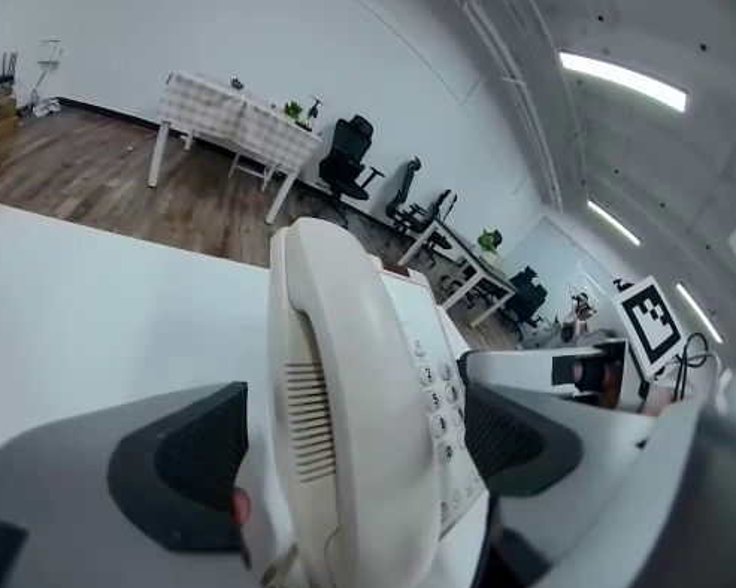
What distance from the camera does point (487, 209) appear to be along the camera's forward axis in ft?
13.090

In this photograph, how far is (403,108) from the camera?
2247 millimetres

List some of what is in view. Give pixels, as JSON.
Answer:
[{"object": "handset", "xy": [329, 411]}]

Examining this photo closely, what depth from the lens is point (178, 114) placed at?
31.88 inches

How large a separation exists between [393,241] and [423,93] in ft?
6.620

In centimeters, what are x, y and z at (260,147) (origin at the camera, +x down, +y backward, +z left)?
(-92.7, -117.2, 67.7)

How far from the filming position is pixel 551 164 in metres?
2.961

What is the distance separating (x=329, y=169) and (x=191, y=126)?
1449 mm

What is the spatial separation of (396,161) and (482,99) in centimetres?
166.4

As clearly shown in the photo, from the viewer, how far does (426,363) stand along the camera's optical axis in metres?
0.167

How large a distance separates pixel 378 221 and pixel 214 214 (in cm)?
241.7

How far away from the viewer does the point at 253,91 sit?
5.243 feet

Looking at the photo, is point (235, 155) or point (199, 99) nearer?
point (199, 99)

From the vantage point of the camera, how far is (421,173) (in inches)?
118.48

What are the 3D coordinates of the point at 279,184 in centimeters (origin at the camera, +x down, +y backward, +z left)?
(-122.7, -225.2, 98.4)

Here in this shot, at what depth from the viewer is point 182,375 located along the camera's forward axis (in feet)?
0.332

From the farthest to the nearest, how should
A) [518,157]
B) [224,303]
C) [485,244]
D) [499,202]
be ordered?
[499,202]
[518,157]
[485,244]
[224,303]

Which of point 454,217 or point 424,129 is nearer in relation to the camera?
point 424,129
